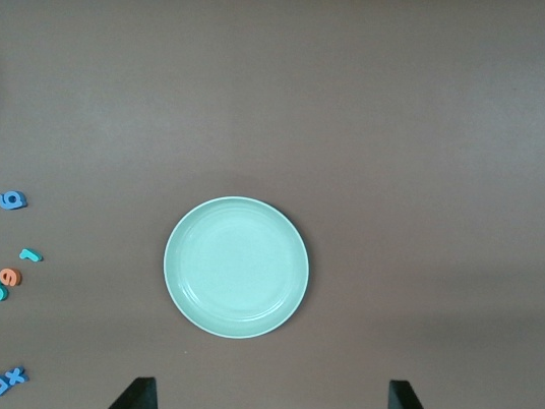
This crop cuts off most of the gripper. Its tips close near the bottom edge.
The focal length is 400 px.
**Tell me whether the jaws would still fall short of the green plate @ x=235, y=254 once pushed 30 inches along their axis. (Y/N)**
N.

**sideways move needed to align with the green plate? Round it.**
Left: 3 inches.

